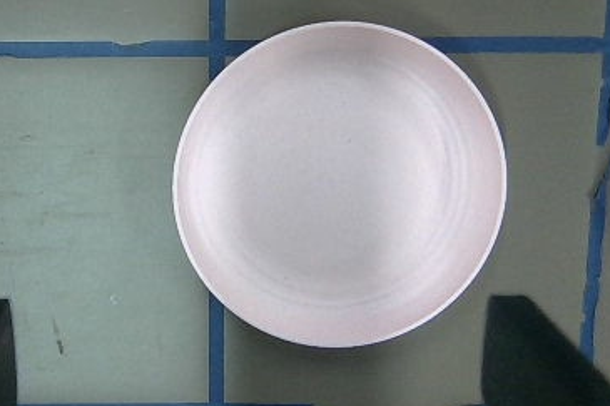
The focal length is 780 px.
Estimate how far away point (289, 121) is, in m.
0.473
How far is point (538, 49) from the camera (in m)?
0.469
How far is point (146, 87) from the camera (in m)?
0.476
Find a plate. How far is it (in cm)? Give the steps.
Location: (341, 169)
Endpoints: (172, 184), (505, 184)
Span in pixels = 505 − 172 = 333 px
Real span ≈ 19.5 cm
Distance from the camera = focal length × real span ÷ span in pixels = 780 × 19.5 ÷ 333 = 45.7 cm
